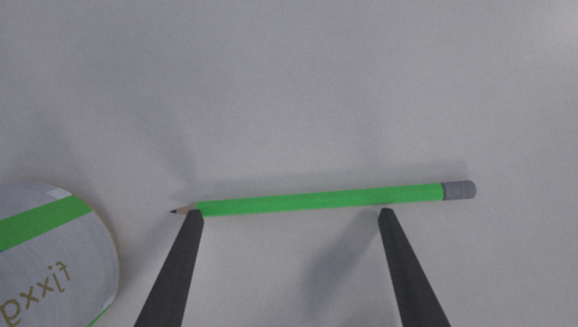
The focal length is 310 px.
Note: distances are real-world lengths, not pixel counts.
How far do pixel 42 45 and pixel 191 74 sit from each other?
6.5cm

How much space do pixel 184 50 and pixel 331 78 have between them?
59 mm

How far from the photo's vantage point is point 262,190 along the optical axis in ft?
0.421

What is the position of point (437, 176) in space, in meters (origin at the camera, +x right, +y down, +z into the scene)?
(0.059, 0.005, 0.121)

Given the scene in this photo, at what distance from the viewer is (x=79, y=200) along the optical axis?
0.131 metres

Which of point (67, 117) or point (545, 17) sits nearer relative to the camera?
point (545, 17)

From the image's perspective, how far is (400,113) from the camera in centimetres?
11.8

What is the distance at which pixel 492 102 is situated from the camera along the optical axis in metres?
0.114

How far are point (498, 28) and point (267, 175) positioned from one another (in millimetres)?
101

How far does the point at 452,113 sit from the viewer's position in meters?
0.116

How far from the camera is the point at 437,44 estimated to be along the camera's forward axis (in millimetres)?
112

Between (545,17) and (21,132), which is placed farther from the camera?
(21,132)

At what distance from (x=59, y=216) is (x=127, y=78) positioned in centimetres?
6.0

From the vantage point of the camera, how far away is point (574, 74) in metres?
0.110

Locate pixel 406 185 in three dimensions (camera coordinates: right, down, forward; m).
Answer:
(0.046, 0.009, 0.119)

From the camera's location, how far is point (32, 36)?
0.126 metres
